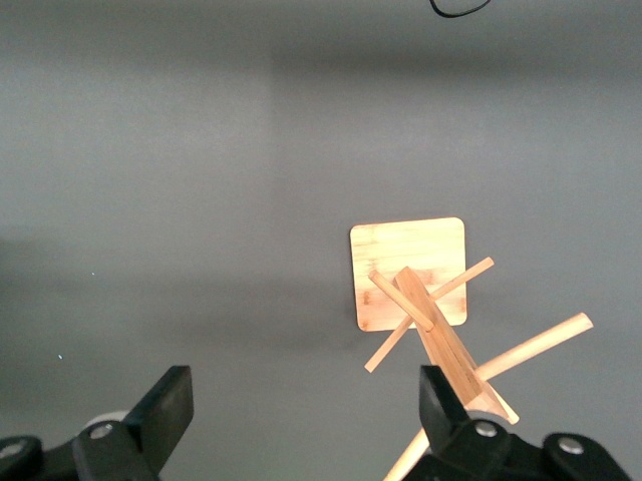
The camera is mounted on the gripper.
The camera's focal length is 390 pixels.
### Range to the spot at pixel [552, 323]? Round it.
58 centimeters

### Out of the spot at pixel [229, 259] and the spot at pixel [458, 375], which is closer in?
the spot at pixel [458, 375]

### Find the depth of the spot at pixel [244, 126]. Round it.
55 centimeters

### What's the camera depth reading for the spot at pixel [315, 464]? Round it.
64 centimeters

